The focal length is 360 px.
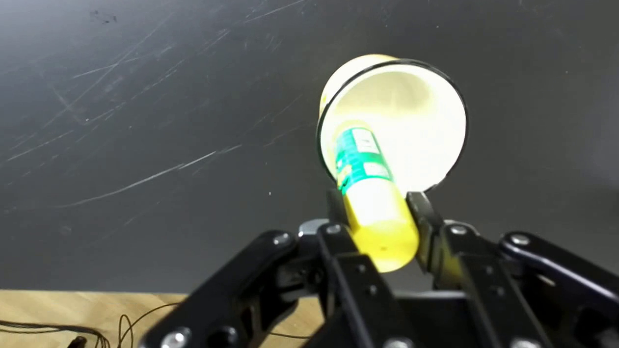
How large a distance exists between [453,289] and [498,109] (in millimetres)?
243

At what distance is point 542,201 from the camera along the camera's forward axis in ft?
1.139

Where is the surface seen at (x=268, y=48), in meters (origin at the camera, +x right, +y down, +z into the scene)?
(-0.033, -0.099, 0.286)

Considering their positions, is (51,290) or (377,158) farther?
(51,290)

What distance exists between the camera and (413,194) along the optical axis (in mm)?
166

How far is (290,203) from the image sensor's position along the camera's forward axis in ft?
1.136

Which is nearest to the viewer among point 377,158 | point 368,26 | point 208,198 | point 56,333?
point 377,158

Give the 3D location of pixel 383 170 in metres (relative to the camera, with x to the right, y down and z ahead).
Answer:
(0.035, -0.002, 0.171)

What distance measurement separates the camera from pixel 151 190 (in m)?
0.339

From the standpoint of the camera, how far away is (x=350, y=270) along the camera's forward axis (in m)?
0.097

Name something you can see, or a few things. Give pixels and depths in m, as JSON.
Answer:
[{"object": "black table", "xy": [168, 119], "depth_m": 0.310}, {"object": "stick", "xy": [371, 195], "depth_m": 0.154}, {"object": "cup", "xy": [436, 127], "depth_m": 0.267}]

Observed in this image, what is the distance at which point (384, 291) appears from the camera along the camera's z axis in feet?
0.291

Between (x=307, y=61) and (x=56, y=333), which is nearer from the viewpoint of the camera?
(x=307, y=61)

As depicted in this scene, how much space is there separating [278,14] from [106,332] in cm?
161.8

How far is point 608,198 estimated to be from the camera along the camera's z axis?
1.136ft

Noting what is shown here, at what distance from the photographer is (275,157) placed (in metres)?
0.326

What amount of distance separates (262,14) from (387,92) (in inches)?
4.54

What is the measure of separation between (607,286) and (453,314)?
45 millimetres
